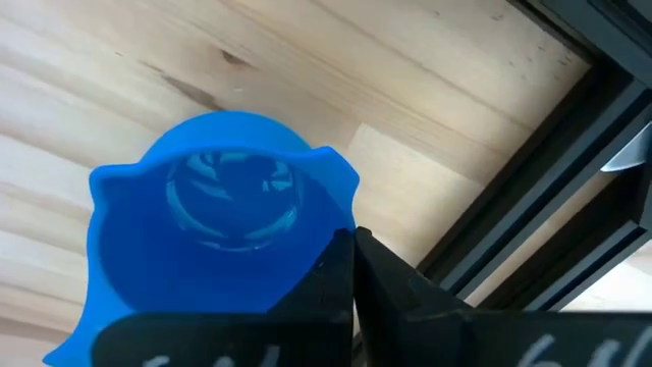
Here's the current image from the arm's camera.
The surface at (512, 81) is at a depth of 13.8cm.
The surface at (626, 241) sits 16.3cm from the camera.
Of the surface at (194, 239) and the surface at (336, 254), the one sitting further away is the surface at (194, 239).
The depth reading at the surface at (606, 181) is 16.5cm.
